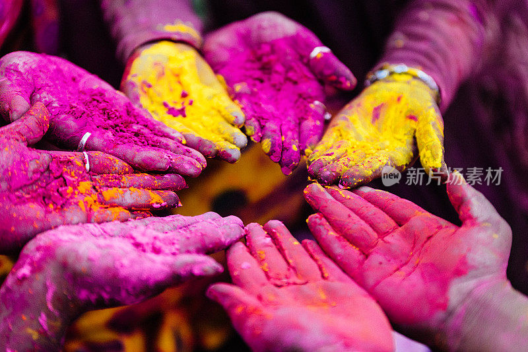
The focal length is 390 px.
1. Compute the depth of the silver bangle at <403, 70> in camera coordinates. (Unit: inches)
13.2 inches
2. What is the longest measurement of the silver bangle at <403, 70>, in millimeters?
62 millimeters
